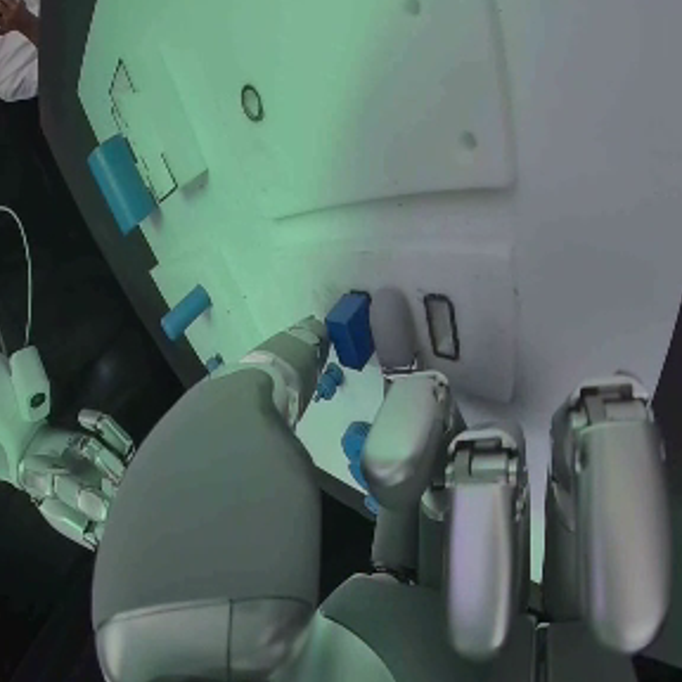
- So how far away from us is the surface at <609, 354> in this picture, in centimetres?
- Approximately 8.3 cm.
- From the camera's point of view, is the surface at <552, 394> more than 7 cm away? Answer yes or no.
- Yes.
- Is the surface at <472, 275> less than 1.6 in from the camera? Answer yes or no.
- No.
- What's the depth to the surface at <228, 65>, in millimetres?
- Maybe 114 mm.
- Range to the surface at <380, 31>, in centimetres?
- About 7.5 cm from the camera.
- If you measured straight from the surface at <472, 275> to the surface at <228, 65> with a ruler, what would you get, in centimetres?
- About 11.7 cm apart.
